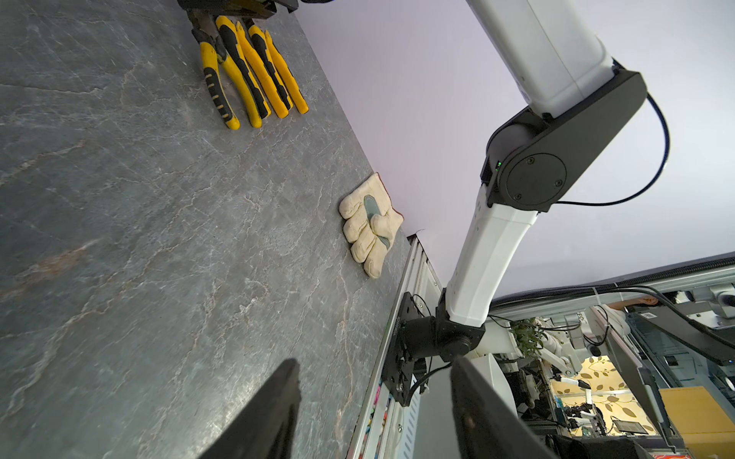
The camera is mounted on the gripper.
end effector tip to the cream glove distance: 0.398 meters.
